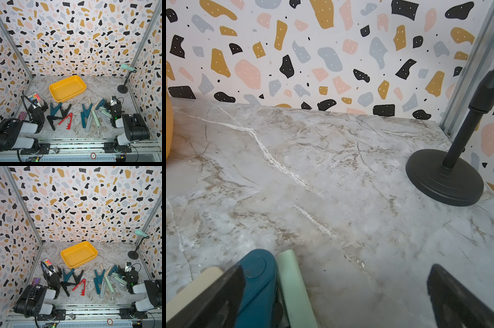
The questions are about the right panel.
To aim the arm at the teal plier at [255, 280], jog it 6 centimetres left and 4 centimetres down.
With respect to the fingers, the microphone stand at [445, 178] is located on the right.
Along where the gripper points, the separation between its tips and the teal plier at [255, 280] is 3 centimetres.
